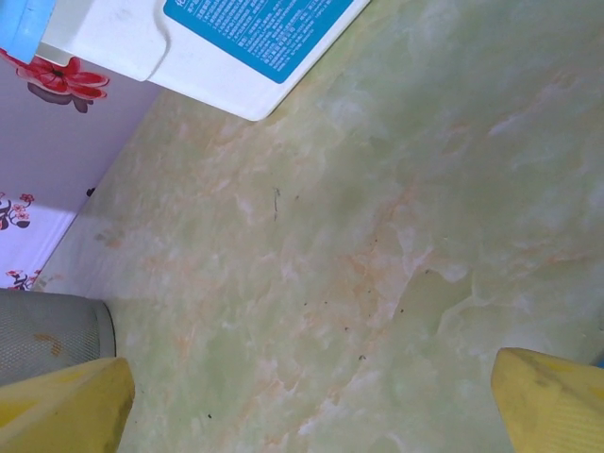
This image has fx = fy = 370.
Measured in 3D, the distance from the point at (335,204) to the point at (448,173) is 7.7 cm.
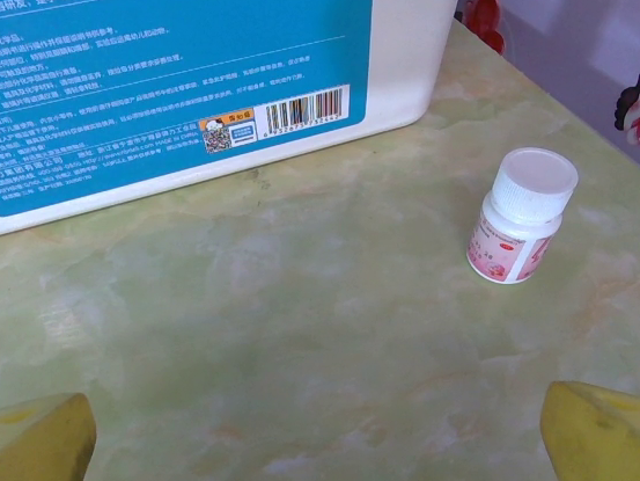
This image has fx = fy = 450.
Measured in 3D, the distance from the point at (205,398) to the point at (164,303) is 4.7 cm.
